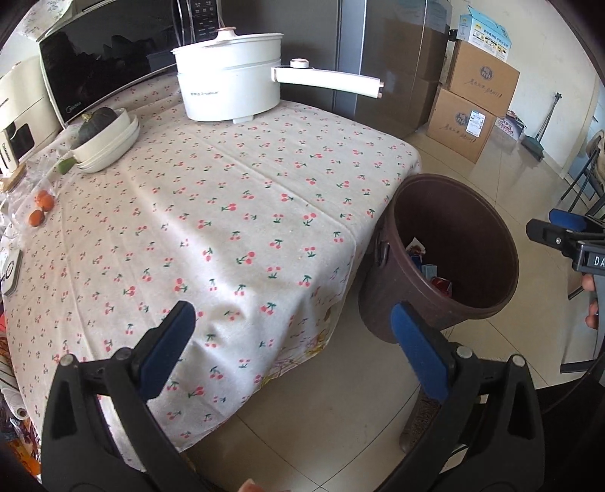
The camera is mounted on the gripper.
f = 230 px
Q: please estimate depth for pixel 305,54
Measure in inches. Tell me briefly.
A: About 18.9 inches from the camera.
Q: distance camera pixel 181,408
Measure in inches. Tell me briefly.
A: Roughly 5.9 inches from the viewpoint.
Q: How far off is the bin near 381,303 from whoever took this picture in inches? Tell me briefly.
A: 14.7 inches, roughly.
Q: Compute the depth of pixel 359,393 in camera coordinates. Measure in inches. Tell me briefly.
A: 15.5 inches or so.
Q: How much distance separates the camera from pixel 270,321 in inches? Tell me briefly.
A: About 7.2 inches from the camera.
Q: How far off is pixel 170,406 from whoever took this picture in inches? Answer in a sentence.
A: It's roughly 5.6 inches from the lens.
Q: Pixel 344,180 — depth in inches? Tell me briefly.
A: 11.3 inches from the camera.
